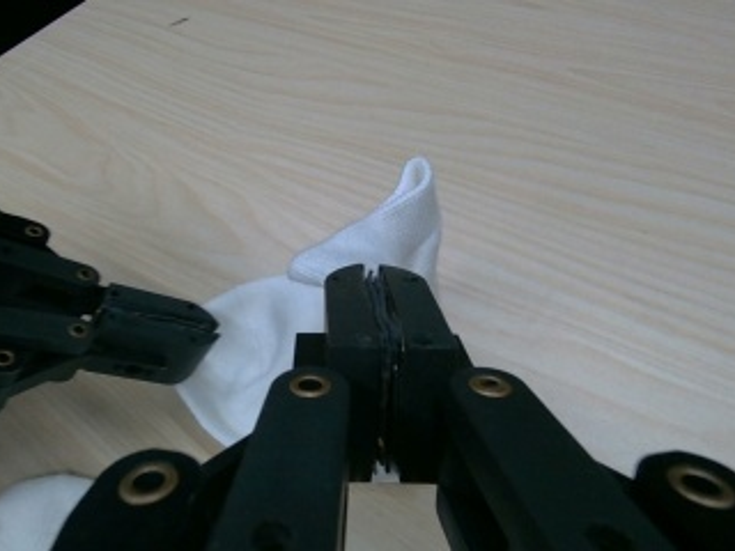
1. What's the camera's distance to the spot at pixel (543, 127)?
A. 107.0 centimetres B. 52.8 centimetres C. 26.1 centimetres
C
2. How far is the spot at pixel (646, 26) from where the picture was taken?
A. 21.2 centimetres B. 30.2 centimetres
B
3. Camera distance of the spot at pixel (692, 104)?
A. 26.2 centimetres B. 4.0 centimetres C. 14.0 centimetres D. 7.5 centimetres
A
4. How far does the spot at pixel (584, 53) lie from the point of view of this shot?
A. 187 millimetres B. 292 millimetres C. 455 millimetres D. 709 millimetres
B
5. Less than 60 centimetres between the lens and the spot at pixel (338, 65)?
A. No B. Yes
B
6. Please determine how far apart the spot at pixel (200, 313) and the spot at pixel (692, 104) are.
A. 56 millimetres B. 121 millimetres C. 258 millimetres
C
